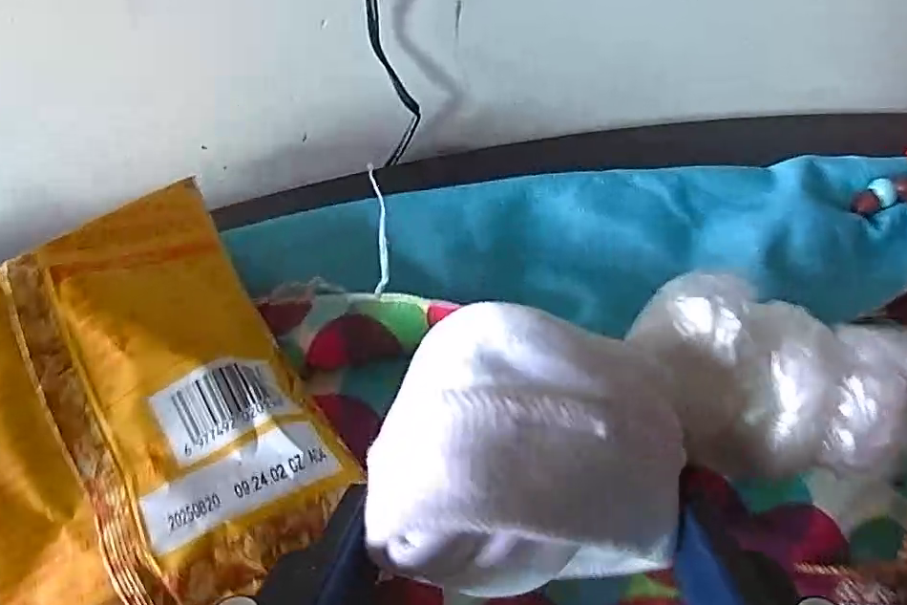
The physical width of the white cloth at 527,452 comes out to 2.2 inches.
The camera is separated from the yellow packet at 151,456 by 4.4 inches.
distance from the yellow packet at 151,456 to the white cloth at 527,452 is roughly 3.5 inches
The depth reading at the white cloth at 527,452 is 3.6 inches.
